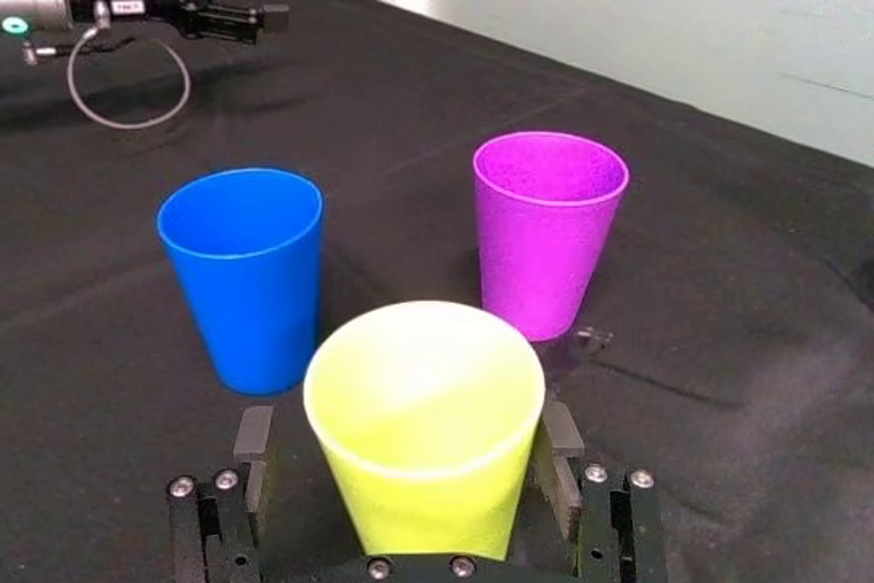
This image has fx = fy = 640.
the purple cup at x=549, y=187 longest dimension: 3.7 inches
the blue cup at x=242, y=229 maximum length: 3.7 inches
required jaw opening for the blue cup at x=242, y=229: 2.1 inches
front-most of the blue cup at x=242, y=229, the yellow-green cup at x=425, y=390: The yellow-green cup
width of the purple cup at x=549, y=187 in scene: 2.1 inches
